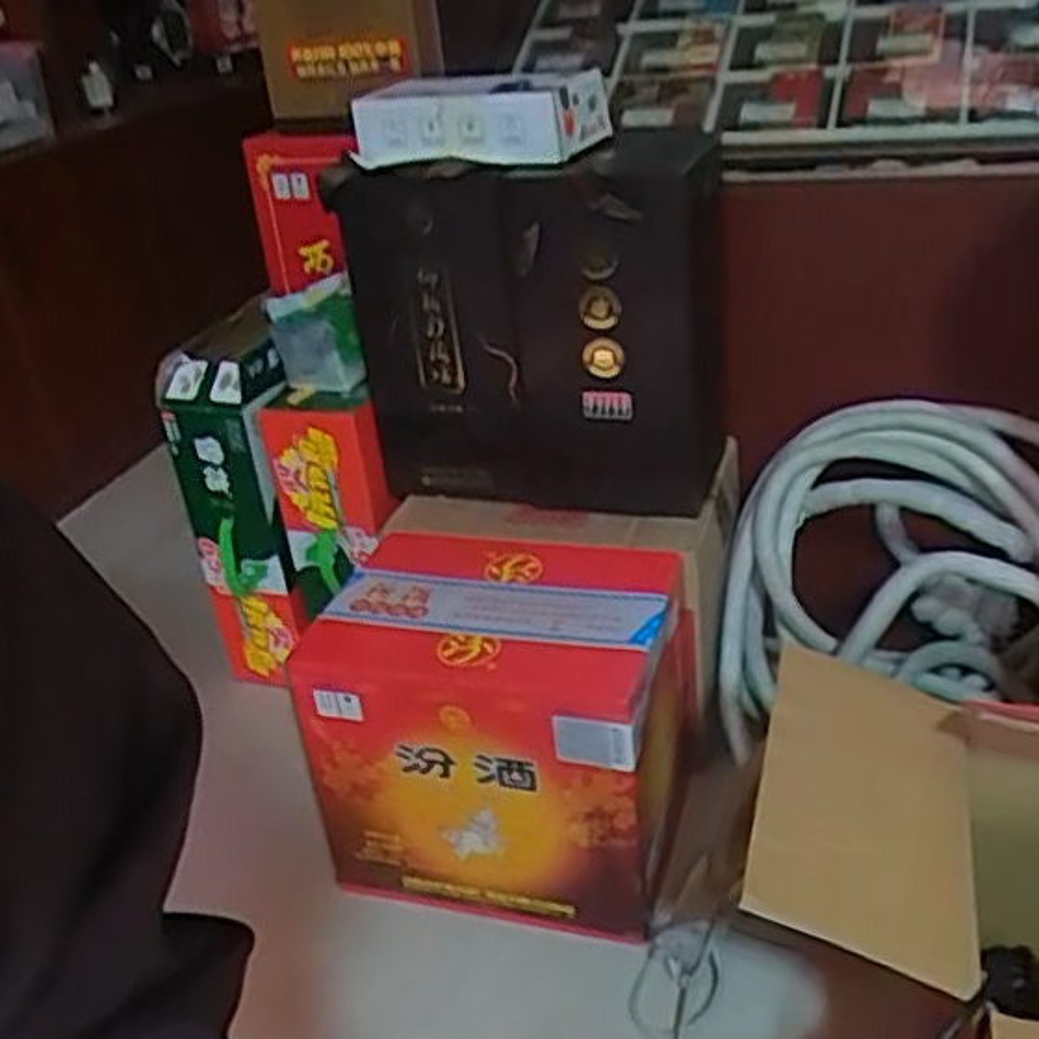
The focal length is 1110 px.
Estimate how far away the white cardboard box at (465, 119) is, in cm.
107.8
